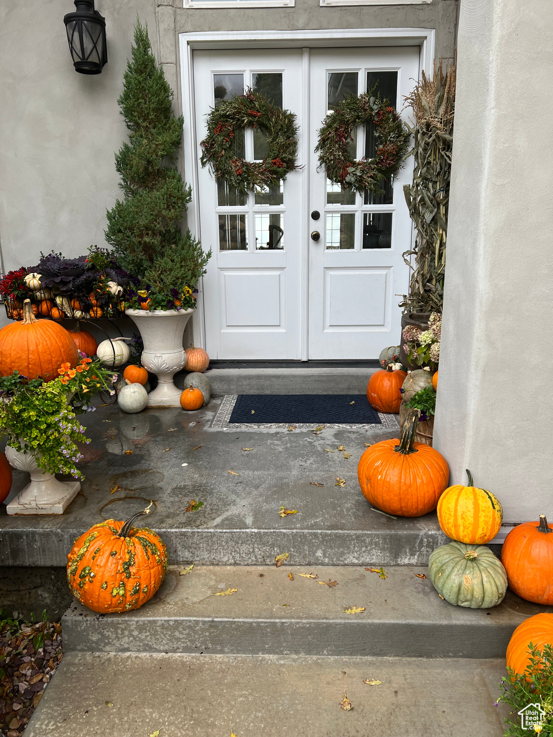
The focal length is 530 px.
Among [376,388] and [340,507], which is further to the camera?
[376,388]

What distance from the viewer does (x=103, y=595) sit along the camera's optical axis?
6.24ft

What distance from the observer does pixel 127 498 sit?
2.47 meters

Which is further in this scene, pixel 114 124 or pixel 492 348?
pixel 114 124

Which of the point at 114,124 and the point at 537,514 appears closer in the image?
the point at 537,514

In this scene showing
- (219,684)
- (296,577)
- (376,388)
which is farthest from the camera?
(376,388)

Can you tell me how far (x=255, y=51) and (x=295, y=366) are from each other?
244cm

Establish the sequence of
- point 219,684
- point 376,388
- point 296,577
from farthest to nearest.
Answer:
point 376,388 > point 296,577 > point 219,684

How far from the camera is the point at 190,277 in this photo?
3777 millimetres

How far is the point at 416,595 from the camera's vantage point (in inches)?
80.5

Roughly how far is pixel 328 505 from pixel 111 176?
3073 millimetres

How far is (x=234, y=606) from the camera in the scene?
1999mm

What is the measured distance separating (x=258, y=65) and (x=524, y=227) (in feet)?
9.70

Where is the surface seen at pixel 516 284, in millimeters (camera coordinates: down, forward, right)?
(-315, 1981, 904)

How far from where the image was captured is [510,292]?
1.99 meters

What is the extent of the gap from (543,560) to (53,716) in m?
1.77

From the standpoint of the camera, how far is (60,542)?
87.3 inches

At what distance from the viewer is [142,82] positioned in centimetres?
364

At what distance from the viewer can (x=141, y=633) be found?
1.96 meters

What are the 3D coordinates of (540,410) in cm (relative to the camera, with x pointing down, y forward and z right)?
(17, 207, 104)

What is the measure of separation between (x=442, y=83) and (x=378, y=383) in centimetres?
200

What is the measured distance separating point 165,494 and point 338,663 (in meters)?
1.07

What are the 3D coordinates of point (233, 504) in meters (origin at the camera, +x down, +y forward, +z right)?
(0.62, 2.42, -0.20)
